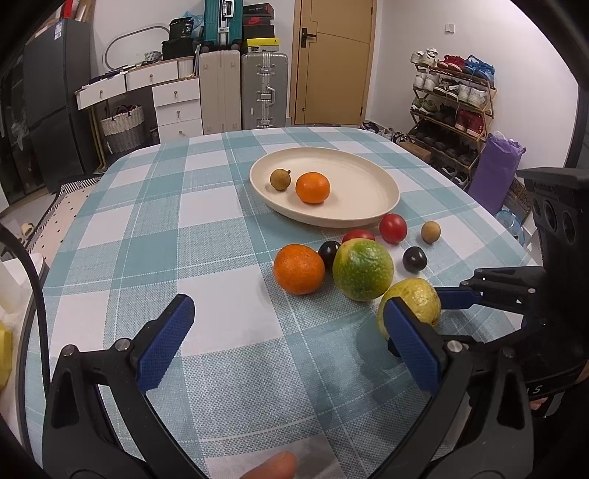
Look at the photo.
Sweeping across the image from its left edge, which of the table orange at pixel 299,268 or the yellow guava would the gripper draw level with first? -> The table orange.
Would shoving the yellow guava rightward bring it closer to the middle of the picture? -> No.
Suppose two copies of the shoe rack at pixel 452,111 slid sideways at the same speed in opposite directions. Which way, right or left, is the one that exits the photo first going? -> Right.
